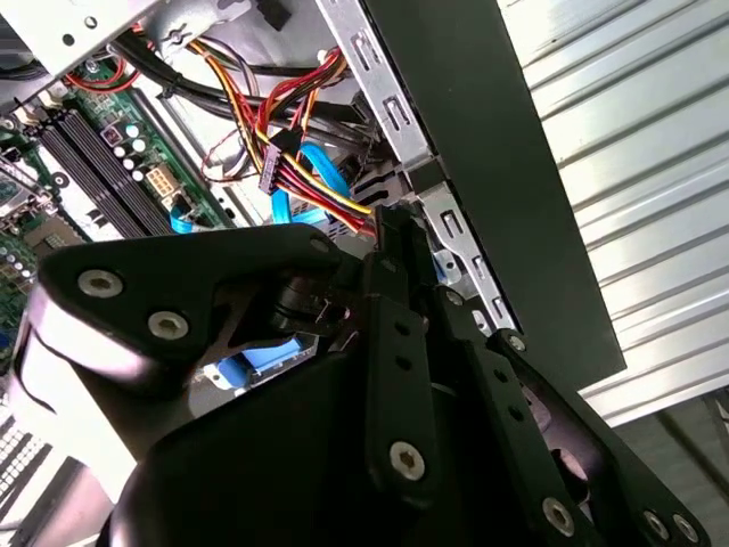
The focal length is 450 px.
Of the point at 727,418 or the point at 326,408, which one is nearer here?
the point at 326,408

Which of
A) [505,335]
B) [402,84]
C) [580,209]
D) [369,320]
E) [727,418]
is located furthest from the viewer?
[727,418]

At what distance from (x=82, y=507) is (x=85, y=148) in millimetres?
294

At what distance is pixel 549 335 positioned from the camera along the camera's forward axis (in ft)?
0.635

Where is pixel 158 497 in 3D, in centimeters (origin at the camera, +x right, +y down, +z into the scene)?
(-2.4, 2.7, 5.3)

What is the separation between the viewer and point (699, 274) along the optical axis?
1.262ft

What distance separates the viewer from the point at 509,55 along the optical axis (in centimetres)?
14.2

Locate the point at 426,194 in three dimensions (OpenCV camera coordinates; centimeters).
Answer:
(2.4, -2.9, 16.9)

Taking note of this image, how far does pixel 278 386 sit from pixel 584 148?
332mm

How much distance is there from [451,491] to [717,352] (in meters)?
0.478

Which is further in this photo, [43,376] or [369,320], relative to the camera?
[369,320]

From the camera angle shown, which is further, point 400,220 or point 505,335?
point 400,220

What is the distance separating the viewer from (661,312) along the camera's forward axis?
0.401 meters

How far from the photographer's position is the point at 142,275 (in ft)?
0.251

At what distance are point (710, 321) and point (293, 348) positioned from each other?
0.399 m

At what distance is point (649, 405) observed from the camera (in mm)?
449

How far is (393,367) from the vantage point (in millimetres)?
81

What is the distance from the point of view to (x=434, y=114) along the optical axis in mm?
150

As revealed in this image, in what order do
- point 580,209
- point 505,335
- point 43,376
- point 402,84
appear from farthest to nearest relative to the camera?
point 580,209 > point 402,84 > point 505,335 > point 43,376

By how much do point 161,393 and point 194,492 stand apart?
0.067 feet

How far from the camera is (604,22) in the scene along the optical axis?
292mm

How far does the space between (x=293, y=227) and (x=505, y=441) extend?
70mm

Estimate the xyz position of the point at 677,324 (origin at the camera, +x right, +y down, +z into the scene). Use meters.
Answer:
(0.287, 0.048, 0.408)
